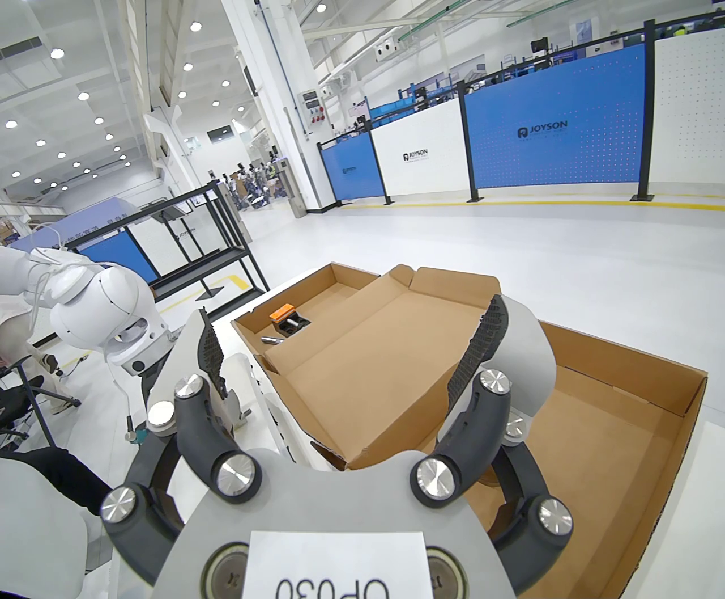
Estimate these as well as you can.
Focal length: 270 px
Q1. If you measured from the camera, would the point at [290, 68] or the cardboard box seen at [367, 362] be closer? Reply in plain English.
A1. In this photo, of the point at [290, 68] and the cardboard box seen at [367, 362], the one closer to the camera is the cardboard box seen at [367, 362].

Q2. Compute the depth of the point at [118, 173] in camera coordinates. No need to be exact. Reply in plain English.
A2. The camera sees the point at [118, 173] at a depth of 5.6 metres.

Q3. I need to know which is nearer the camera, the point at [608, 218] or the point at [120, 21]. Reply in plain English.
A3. Comparing how far the point at [608, 218] and the point at [120, 21] are from the camera, the nearer is the point at [608, 218].

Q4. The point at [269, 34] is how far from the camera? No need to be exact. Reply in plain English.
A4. From where the picture was taken, the point at [269, 34] is about 4.0 metres away.

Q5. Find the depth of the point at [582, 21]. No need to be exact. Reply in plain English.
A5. The depth at the point at [582, 21] is 2.6 metres.

